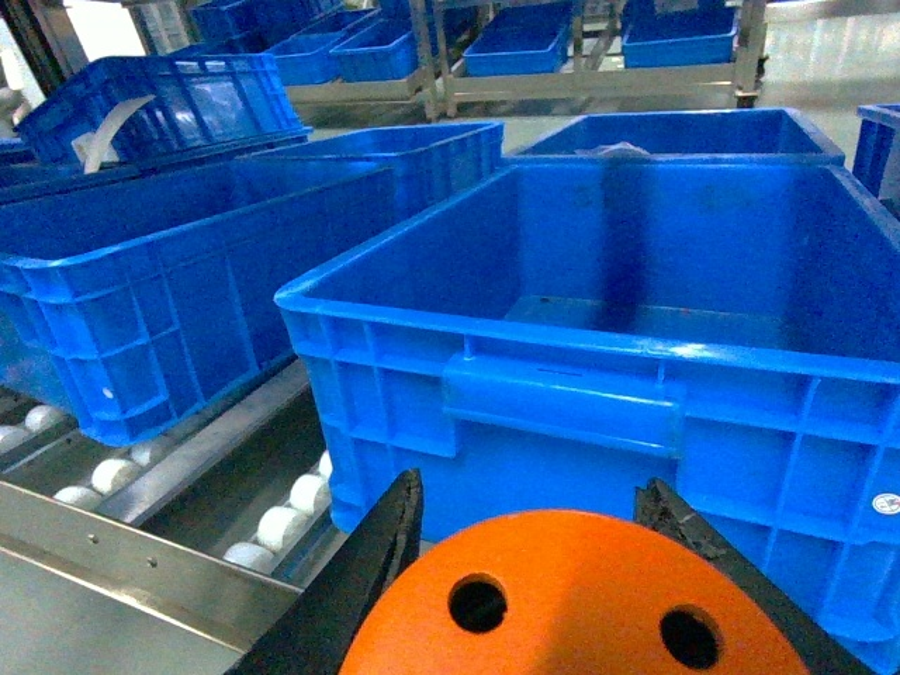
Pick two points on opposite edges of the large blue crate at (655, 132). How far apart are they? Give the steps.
Real size: about 38.5 cm
Edges: (558, 130), (826, 137)
Apparent size = sqrt((826 - 558)^2 + (137 - 130)^2) = 268 px
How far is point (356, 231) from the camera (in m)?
0.702
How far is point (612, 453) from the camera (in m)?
0.266
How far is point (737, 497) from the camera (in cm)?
25.1
